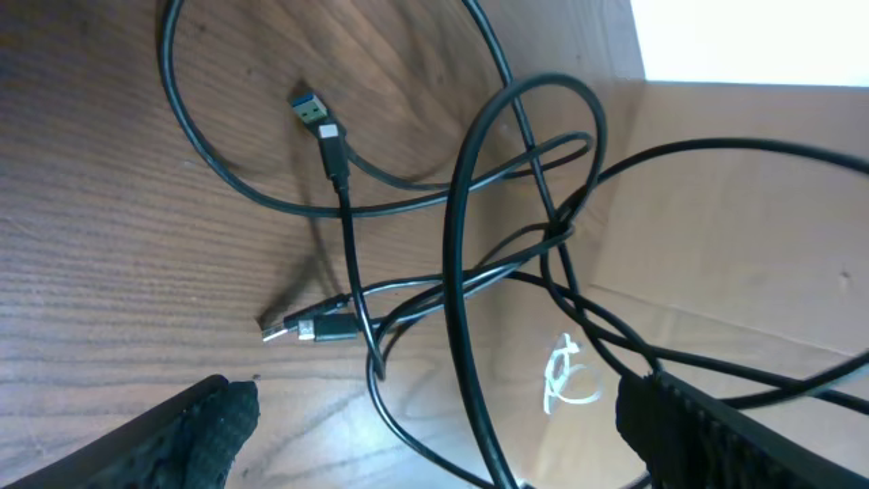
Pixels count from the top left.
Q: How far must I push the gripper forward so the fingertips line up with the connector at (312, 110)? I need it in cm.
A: 14.7 cm
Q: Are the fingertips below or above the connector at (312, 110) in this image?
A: Below
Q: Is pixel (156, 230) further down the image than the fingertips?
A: No
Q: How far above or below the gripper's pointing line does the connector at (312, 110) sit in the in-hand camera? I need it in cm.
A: Up by 3.7 cm
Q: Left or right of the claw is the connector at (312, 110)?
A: Left
